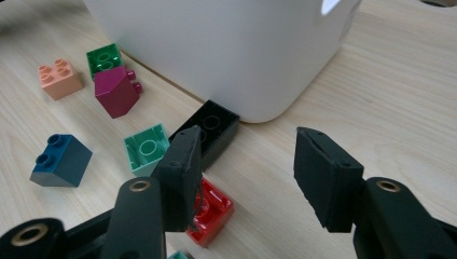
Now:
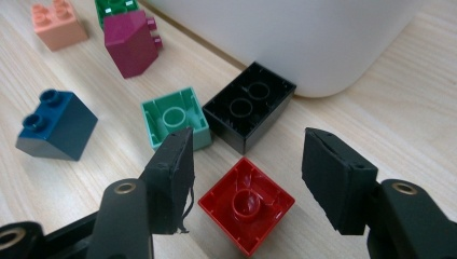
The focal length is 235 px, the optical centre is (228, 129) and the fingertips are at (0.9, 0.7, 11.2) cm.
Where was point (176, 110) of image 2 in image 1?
[149, 142]
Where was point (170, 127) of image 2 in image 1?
[146, 155]
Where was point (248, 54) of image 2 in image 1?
[206, 93]
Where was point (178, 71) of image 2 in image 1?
[155, 109]
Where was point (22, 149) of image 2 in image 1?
[34, 181]
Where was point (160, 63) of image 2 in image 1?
[140, 103]
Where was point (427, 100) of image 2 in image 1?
[348, 117]
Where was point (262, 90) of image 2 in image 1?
[214, 121]
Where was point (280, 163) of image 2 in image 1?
[232, 176]
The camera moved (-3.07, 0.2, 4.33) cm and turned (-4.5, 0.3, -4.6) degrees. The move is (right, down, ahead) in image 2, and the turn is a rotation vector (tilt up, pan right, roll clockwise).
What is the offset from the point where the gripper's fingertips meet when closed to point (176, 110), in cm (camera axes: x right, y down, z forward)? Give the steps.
Same point in image 1: (149, 142)
Lens distortion: small
Corrected for the turn = (149, 142) rotated by (4.5, -0.3, 4.6) degrees = (148, 117)
Disparity in x = 148 - 176 = -28 px
Pixels from centre = 148 - 228 = -80 px
Depth = (focal length × move right - pixels from centre × move ahead) / disparity = (235 × (-3.07) - (-80) × 4.33) / (-28) = (-721.45 - (-346.4)) / (-28) = -375.05 / (-28) = 13.4 cm
Right of the camera = (x - centre x) × depth / focal length = (176 - 228) × 13.4 / 235 = -3.0 cm
Down from the camera = (y - centre y) × depth / focal length = (110 - 129) × 13.4 / 235 = -1.1 cm
From the fingertips = (right, down, depth) - fingertips = (-3.0, -1.1, 13.4) - (0.9, 0.7, 11.2) = (-3.9, -1.8, 2.2) cm
Between the fingers? no
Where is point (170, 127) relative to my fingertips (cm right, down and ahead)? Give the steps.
Same point in image 1: (146, 155)
Lens distortion: small
Corrected for the turn = (146, 155) rotated by (4.5, -0.3, 4.6) degrees = (144, 130)
Disparity in x = 144 - 170 = -26 px
Pixels from centre = 144 - 228 = -84 px
Depth = (focal length × move right - pixels from centre × move ahead) / disparity = (235 × (-3.07) - (-84) × 4.33) / (-26) = (-721.45 - (-363.72)) / (-26) = -357.73 / (-26) = 13.8 cm
Right of the camera = (x - centre x) × depth / focal length = (170 - 228) × 13.8 / 235 = -3.4 cm
Down from the camera = (y - centre y) × depth / focal length = (127 - 129) × 13.8 / 235 = -0.1 cm
From the fingertips = (right, down, depth) - fingertips = (-3.4, -0.1, 13.8) - (0.9, 0.7, 11.2) = (-4.3, -0.8, 2.6) cm
Between the fingers? no
